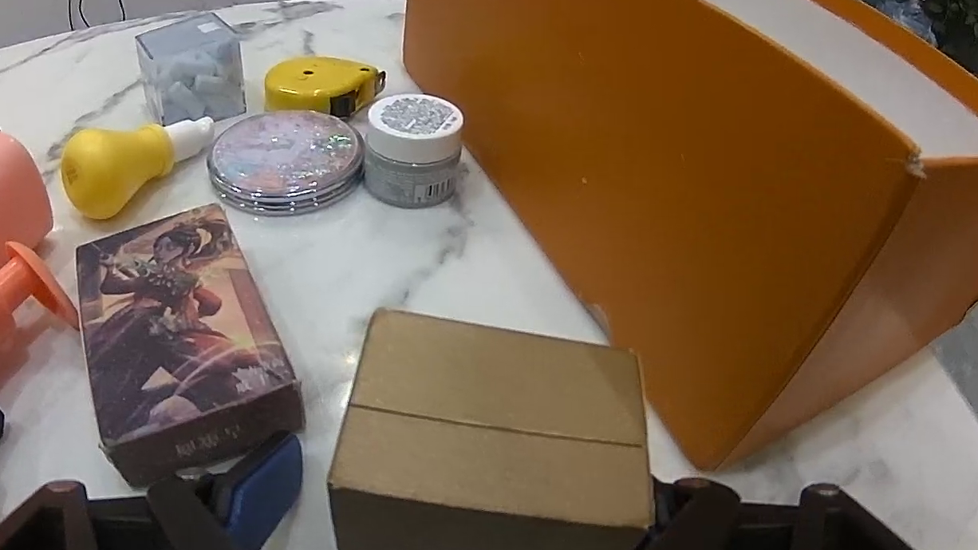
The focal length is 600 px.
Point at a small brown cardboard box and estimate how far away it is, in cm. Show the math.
Pixel: (489, 464)
Opposite edges: (338, 442), (651, 495)
Apparent size = √((651 - 338)² + (495 - 442)²) = 317 px
Physical size ≈ 5.2 cm
Distance from the camera = focal length · physical size / apparent size = 600 · 5.2 / 317 = 9.8 cm
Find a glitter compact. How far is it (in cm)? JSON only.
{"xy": [289, 161], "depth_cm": 24.5}
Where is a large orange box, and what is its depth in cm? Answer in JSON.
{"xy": [777, 190], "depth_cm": 12.3}
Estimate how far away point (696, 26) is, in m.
0.131
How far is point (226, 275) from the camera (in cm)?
17.9
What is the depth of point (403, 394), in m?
0.103
